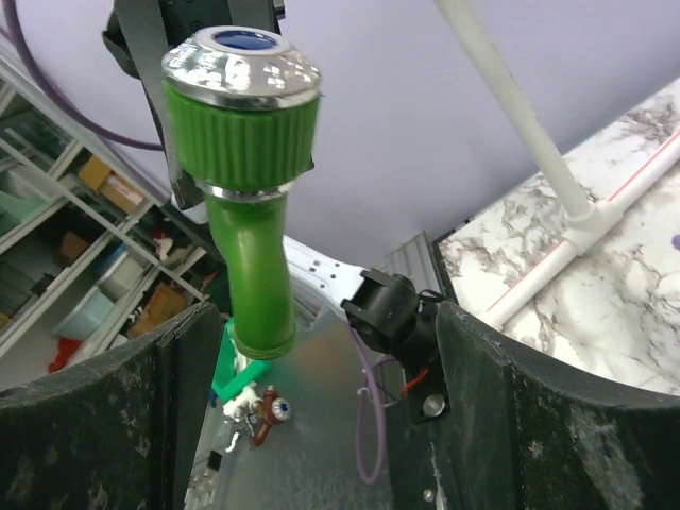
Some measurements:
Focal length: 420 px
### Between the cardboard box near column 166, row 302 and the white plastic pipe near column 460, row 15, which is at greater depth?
the cardboard box

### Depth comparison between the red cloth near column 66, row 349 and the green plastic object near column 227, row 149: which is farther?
the red cloth

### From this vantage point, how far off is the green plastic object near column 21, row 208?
approx. 88.8 inches

